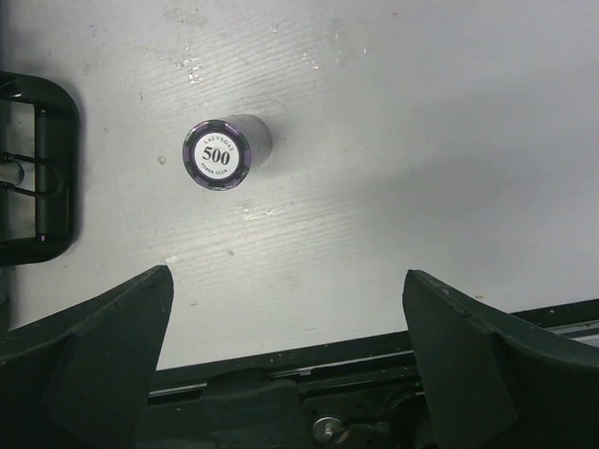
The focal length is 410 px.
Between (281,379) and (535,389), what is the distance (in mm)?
310

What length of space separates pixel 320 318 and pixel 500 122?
0.195 metres

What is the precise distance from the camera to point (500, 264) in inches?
11.87

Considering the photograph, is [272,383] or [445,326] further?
[272,383]

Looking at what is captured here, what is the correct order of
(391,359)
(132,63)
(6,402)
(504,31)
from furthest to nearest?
(391,359) → (132,63) → (504,31) → (6,402)

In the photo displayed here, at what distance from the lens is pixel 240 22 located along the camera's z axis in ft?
0.881

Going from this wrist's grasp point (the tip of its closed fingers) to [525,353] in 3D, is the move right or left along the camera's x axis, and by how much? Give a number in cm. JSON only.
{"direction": "right", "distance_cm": 4.5}

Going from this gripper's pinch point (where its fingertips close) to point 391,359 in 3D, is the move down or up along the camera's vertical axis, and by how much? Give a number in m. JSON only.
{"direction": "down", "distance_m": 0.093}

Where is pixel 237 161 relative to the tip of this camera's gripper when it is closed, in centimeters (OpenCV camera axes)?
(-3.0, -5.3, 7.9)

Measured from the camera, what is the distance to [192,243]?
0.319 metres

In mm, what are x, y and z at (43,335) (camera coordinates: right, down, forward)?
(-52, 23, 81)

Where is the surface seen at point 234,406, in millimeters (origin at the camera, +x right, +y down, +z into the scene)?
(-58, 164, 363)

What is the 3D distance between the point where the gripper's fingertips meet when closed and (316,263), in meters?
0.167

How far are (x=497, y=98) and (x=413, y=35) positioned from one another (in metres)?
0.070

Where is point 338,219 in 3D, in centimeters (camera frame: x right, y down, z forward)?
(2.9, -0.4, 30.3)

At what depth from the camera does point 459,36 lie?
25.9 centimetres

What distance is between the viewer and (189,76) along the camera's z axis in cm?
28.2

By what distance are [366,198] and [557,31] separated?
0.520 ft

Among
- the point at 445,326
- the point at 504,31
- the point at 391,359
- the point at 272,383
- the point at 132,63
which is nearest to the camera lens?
the point at 445,326

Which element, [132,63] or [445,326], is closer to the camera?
[445,326]

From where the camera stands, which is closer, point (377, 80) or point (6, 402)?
point (6, 402)

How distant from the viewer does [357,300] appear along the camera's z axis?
0.321 m

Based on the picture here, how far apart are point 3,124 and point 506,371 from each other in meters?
0.363

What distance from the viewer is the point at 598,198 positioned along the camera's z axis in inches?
11.07

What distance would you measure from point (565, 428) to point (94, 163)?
0.324m

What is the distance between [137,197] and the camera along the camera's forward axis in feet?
1.023

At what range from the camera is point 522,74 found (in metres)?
0.263
